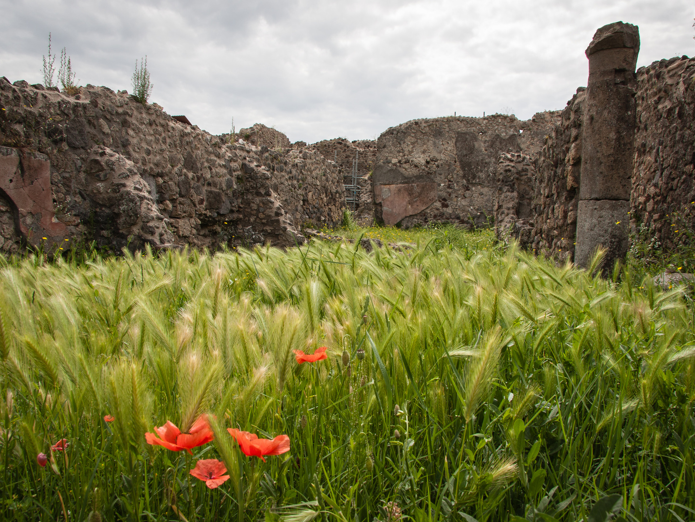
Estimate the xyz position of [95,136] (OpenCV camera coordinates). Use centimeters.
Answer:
(-280, -139, 455)

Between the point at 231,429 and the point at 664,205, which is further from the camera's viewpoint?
the point at 664,205

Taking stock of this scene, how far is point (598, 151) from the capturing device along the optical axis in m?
4.02

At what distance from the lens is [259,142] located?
15194 mm

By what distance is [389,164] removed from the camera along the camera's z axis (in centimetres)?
1568

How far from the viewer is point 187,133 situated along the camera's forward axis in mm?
5782

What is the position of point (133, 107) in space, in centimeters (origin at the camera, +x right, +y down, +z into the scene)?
(-265, -191, 505)

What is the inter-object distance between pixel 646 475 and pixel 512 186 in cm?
974

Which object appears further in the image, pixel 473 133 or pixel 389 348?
pixel 473 133

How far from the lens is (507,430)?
0.58 meters

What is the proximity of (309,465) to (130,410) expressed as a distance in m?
0.27

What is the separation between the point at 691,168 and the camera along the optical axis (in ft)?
16.1

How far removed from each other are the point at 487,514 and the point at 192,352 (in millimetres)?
502

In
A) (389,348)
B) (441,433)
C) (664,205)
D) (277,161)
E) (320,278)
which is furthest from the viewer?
(277,161)

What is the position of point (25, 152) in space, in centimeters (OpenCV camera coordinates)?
(-310, -104, 395)

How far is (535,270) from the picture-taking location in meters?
1.80

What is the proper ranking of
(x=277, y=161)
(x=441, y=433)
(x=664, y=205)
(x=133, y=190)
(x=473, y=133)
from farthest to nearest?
(x=473, y=133) > (x=277, y=161) > (x=664, y=205) > (x=133, y=190) > (x=441, y=433)

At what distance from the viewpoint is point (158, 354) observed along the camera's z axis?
808mm

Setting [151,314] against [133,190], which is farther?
[133,190]

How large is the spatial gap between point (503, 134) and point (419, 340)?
16386 millimetres

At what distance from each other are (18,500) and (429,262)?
5.74 feet

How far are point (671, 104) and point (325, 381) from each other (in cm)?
693

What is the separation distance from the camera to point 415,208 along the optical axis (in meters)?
15.5
